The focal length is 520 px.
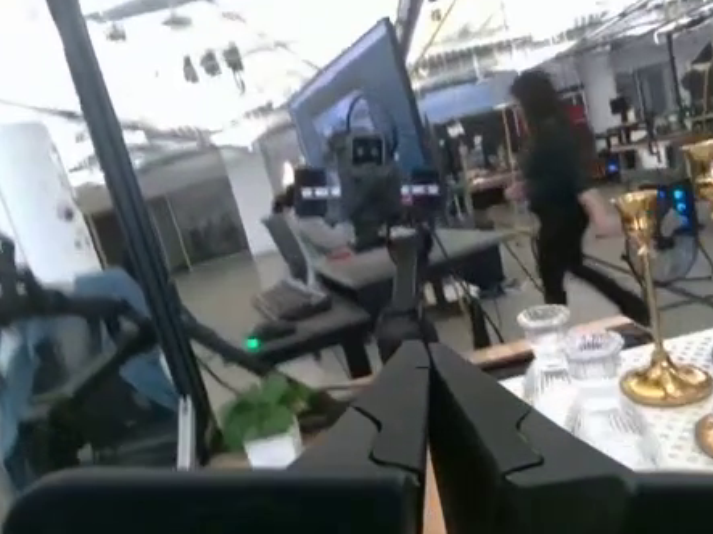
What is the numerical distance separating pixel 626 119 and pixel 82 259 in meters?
4.71

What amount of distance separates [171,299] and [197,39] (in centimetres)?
408.0

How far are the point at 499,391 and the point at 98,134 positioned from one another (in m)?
0.83

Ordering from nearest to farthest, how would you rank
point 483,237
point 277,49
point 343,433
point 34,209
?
point 343,433
point 483,237
point 34,209
point 277,49

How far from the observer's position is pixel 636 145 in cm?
471.3

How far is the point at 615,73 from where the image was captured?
4585 mm

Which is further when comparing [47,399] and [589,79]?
[589,79]

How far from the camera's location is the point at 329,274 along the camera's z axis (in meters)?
1.50

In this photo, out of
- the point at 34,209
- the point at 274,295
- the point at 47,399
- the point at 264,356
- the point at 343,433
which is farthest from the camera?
the point at 34,209

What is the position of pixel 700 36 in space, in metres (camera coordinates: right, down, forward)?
(3.030, -2.032, 4.480)

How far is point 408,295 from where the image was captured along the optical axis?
2.843 feet

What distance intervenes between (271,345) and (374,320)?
0.816 feet

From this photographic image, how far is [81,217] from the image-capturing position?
388.5cm

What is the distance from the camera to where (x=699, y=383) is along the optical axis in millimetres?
393

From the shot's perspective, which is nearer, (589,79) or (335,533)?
(335,533)

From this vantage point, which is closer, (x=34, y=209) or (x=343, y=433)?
(x=343, y=433)

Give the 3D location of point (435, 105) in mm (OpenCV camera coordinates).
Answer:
(698, -1424, 4616)

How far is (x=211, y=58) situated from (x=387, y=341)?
163.46 inches

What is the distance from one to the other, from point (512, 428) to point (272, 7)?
4.82 m

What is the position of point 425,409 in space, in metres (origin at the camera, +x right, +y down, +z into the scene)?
(0.010, 0.021, 0.075)

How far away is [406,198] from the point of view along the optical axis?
0.68 m

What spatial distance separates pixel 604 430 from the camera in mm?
322

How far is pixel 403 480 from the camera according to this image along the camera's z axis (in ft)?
0.11
